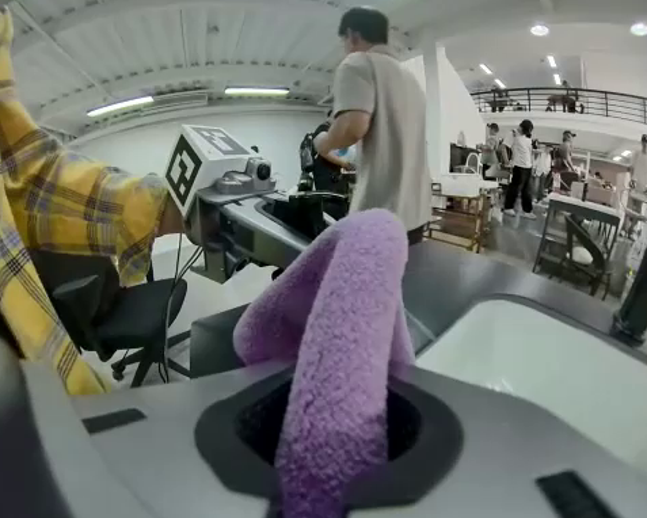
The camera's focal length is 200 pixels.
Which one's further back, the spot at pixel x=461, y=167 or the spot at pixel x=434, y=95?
spot at pixel x=461, y=167

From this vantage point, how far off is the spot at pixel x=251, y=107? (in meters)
3.80

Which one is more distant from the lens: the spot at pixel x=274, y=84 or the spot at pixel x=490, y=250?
spot at pixel x=274, y=84

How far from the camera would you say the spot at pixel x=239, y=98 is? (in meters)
3.66

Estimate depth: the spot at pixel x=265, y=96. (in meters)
3.79

